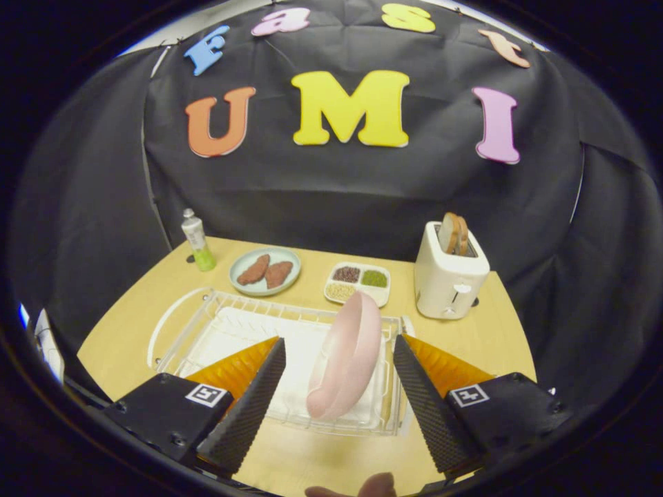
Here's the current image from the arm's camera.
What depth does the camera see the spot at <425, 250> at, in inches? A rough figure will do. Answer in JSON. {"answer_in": 19}
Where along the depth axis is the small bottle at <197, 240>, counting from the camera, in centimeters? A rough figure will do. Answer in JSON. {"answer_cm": 54}
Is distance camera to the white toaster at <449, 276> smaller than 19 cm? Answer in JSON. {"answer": false}
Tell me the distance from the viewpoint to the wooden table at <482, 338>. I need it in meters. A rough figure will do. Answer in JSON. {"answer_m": 0.36}
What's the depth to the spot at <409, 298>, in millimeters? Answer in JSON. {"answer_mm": 511}
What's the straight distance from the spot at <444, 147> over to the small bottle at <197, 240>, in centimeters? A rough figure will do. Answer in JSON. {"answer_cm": 78}
